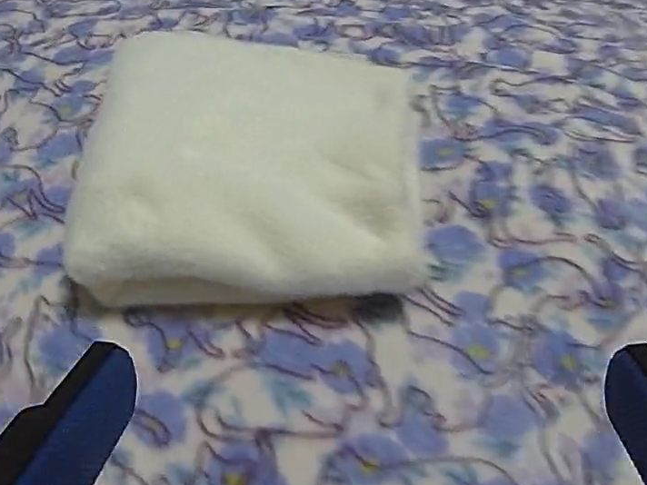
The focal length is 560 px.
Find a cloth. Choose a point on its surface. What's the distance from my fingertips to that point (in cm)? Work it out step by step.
Where the fingertips would meet: at (362, 336), depth ≈ 13.1 cm
Cloth: at (238, 174), depth ≈ 40.2 cm
Ahead = object depth - fingertip depth = 40.2 - 13.1 = 27.1 cm
Right of the fingertips ≈ -9.1 cm
Down from the fingertips ≈ -4.6 cm
Total distance = √(ahead² + right² + down²) = √(27.1² + (-9.1)² + (-4.6)²) = 29.0 cm
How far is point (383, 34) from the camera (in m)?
0.70
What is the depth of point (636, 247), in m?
0.50
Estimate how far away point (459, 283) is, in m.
0.45
